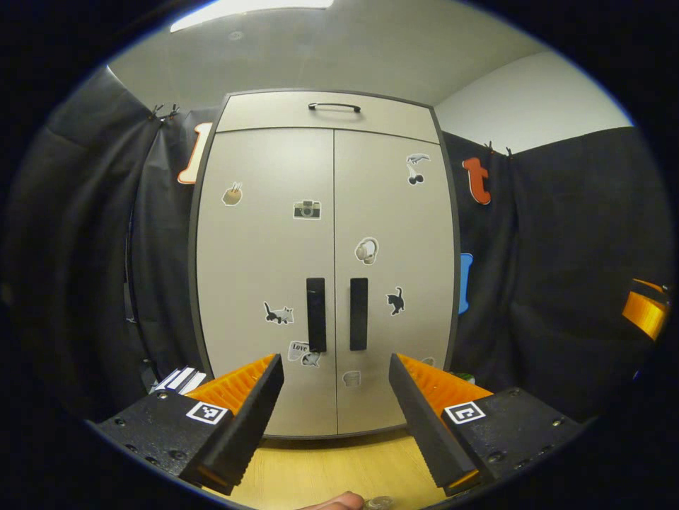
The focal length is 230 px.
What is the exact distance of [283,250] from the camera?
37.1cm

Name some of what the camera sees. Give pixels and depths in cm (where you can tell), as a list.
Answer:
- wooden tabletop (331,467)
- light grey cabinet (324,269): 38.1 cm

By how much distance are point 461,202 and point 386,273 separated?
2.373ft

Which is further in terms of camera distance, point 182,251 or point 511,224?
point 511,224

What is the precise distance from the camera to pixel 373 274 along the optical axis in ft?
1.30

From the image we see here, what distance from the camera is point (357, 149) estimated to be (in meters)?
0.40

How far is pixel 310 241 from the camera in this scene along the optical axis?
37.9 cm

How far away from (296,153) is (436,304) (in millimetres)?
432

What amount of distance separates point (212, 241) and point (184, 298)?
17.38 inches

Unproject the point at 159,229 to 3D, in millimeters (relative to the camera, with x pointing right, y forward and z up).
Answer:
(-602, 577, 101)

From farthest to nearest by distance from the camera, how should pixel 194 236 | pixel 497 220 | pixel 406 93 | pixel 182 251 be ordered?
pixel 406 93, pixel 497 220, pixel 182 251, pixel 194 236

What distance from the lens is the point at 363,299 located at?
0.37 meters

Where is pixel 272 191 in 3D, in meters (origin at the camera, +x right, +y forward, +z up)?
(-0.117, 0.370, 0.126)

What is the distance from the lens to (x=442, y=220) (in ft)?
1.41

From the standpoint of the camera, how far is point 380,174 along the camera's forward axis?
40.8 cm

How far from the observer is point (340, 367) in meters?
0.38

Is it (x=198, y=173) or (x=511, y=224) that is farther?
(x=511, y=224)

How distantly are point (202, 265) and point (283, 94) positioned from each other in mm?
450
